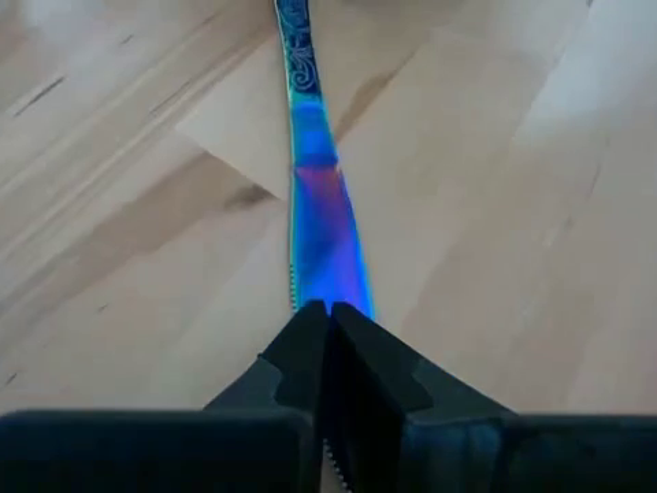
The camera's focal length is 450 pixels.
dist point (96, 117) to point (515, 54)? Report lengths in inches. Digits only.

6

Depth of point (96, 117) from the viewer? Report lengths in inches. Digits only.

5

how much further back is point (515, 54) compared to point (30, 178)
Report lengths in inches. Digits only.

2

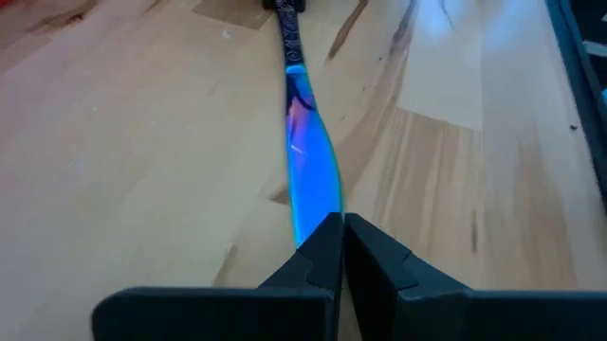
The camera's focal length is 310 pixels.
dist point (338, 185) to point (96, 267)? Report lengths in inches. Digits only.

3

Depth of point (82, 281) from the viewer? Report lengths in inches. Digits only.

3

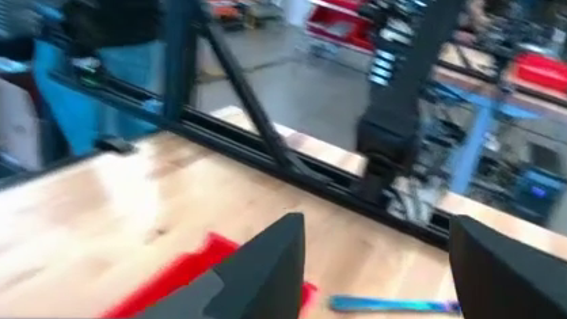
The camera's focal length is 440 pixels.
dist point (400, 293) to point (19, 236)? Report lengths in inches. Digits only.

16

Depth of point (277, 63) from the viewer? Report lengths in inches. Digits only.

189

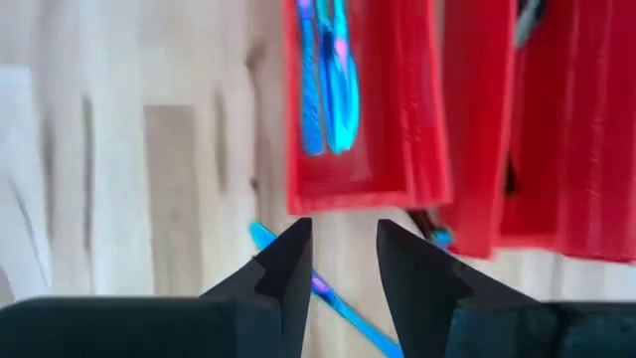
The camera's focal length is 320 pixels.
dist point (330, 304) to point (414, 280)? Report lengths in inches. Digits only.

10

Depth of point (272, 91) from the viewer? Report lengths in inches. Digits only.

11

